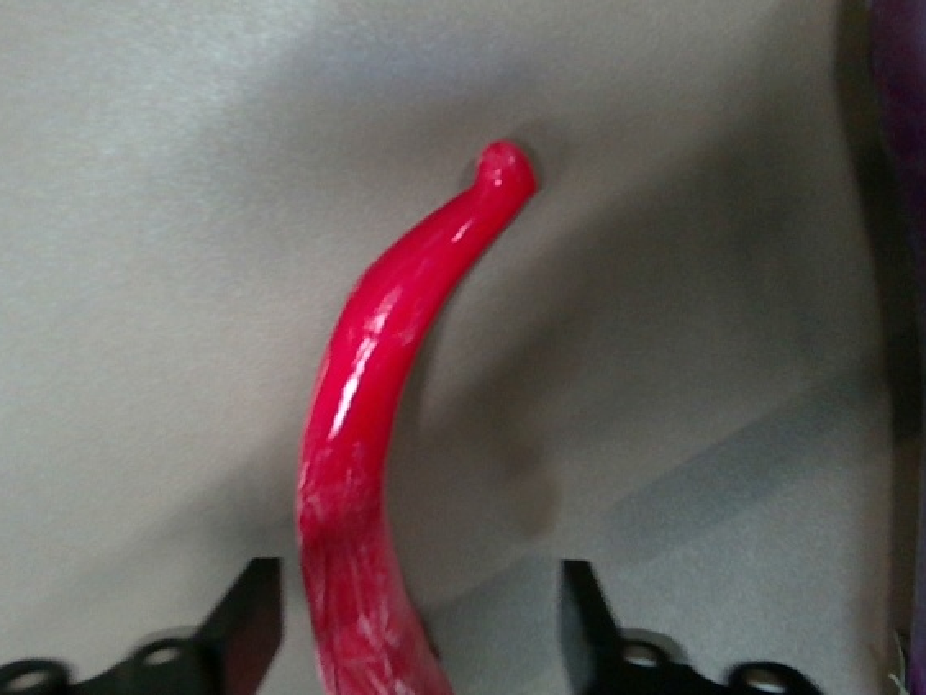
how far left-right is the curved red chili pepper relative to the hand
0.7 centimeters to the left.

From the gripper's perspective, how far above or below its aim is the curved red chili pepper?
1.0 centimeters down.

